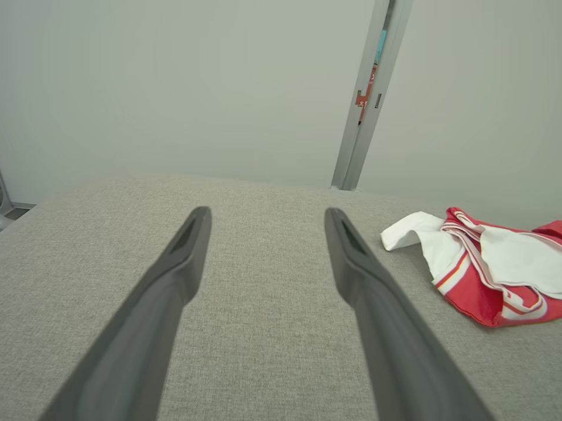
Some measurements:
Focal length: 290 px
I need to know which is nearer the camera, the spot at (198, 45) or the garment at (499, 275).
The garment at (499, 275)
